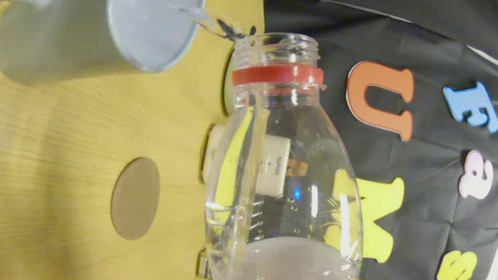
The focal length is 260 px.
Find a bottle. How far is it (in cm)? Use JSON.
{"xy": [283, 213], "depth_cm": 8.4}
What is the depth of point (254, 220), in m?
0.085
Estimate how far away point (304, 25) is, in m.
0.850
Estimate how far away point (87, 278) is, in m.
0.159
